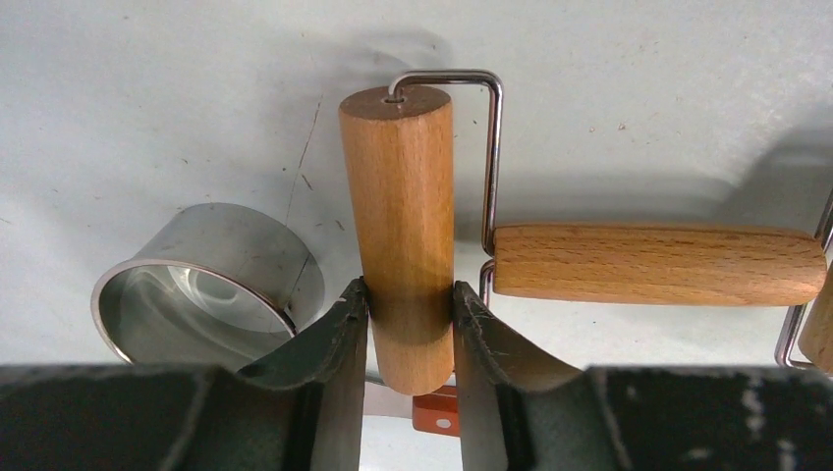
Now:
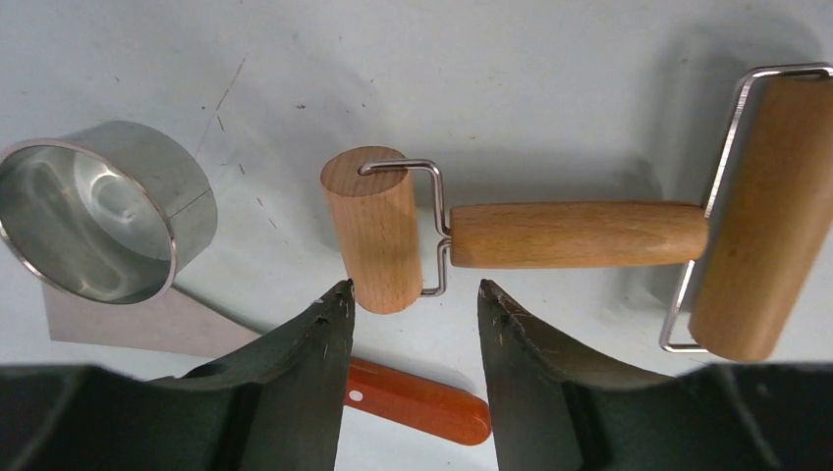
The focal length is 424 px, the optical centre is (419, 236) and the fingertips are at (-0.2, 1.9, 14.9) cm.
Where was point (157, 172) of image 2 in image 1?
[250, 251]
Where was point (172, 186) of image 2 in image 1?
[271, 262]
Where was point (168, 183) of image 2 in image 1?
[265, 259]
